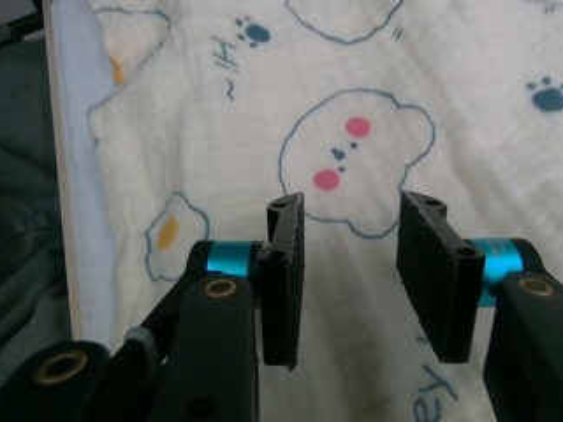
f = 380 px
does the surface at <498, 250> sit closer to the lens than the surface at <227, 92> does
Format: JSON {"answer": true}
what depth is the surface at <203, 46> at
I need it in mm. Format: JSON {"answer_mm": 172}
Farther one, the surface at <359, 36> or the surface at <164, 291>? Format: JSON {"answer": "surface at <359, 36>"}
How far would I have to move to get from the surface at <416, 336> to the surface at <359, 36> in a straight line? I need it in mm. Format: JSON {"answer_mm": 118}
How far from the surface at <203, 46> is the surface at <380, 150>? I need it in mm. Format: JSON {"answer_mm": 97}
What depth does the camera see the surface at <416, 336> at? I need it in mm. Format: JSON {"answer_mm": 101}
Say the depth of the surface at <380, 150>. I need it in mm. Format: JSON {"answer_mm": 128}
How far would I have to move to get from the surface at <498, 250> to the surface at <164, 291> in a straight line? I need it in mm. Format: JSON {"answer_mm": 97}
